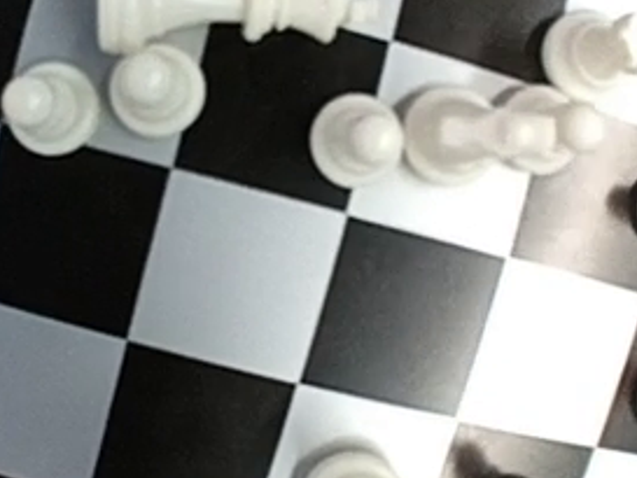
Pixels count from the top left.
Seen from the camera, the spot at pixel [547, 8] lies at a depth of 13.9 cm.
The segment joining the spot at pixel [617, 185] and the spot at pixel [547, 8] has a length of 3.6 cm.
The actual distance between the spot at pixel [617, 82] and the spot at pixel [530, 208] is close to 2.8 cm.
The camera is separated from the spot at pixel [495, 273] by 14.3 cm.
